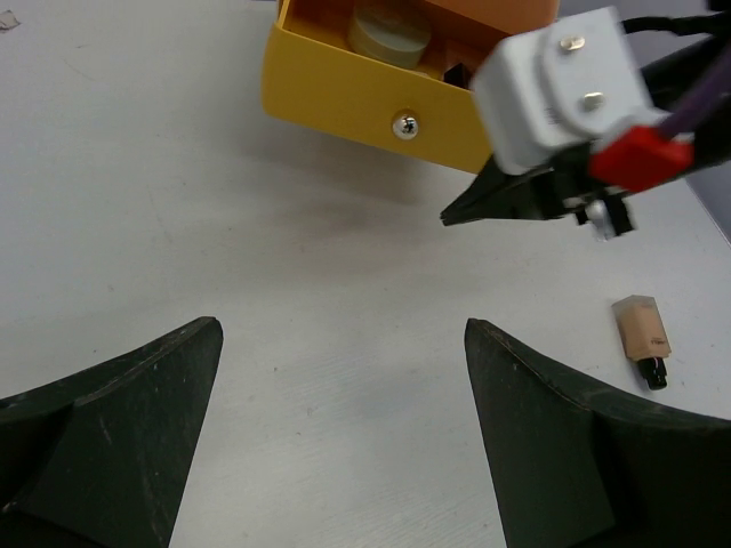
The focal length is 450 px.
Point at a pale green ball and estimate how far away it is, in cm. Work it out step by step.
Location: (388, 35)
Edge pixels: (353, 19), (427, 45)
Apparent size = sqrt((427 - 353)^2 + (45 - 19)^2) = 78 px
Physical size: about 7.1 cm
Depth = focal length * physical size / apparent size = 450 * 7.1 / 78 = 41.0 cm
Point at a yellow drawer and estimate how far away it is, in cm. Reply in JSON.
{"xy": [344, 97], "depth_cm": 33.8}
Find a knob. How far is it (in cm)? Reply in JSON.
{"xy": [403, 123], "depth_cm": 34.4}
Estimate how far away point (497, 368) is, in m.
0.115
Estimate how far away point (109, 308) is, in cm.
35.7
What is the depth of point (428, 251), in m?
0.473
